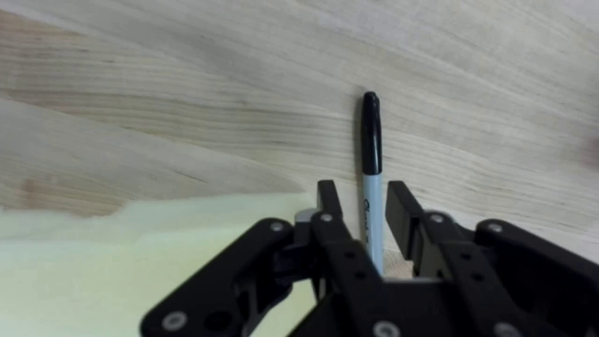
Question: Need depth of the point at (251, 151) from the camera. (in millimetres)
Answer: 207 millimetres

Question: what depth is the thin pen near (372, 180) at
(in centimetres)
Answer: 21.4 centimetres

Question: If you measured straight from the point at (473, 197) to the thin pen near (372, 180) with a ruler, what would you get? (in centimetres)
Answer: 8.4 centimetres

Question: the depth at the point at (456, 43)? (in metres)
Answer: 0.207 metres

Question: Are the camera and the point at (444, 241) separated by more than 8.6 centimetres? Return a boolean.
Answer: True

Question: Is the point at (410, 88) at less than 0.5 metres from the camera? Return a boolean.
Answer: True

